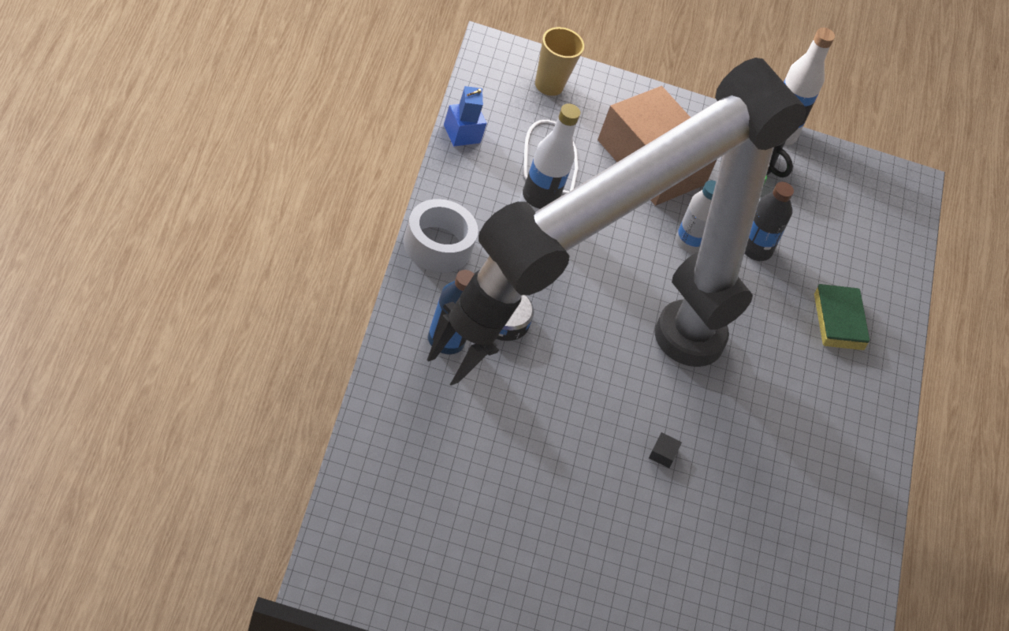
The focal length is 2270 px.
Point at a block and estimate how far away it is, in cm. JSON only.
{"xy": [664, 449], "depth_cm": 331.1}
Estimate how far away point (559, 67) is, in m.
3.693
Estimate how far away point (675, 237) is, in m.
3.613
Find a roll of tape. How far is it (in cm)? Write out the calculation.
Pixel: (435, 251)
Endpoints: (428, 270), (451, 202)
Apparent size = sqrt((451 - 428)^2 + (270 - 202)^2) = 72 px
Real size ≈ 11.6 cm
Distance = focal length * real size / apparent size = 2270 * 11.6 / 72 = 365.7 cm
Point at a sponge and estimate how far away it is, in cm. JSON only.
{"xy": [841, 317], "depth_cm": 355.0}
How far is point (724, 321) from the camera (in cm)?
339.0
